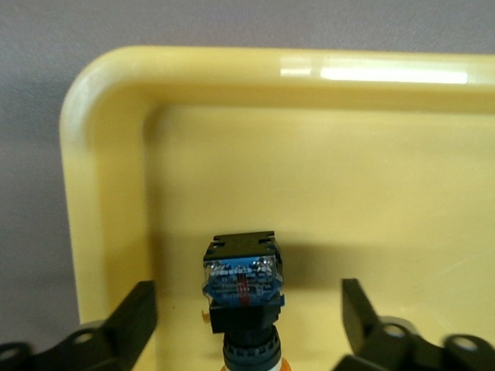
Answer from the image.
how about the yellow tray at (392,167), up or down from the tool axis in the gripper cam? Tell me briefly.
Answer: Up, toward the yellow tray at (392,167).
